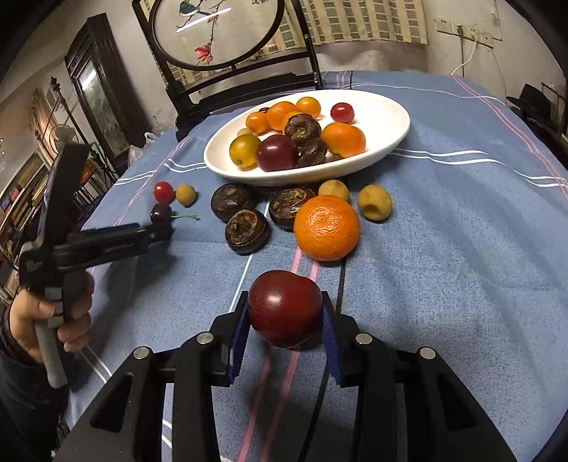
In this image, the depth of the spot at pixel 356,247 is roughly 147 mm.
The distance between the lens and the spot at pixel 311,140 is 183 mm.
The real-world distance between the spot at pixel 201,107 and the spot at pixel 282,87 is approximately 211 mm.
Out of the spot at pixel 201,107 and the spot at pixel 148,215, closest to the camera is the spot at pixel 148,215.
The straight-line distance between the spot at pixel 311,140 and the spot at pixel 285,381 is 188 mm.
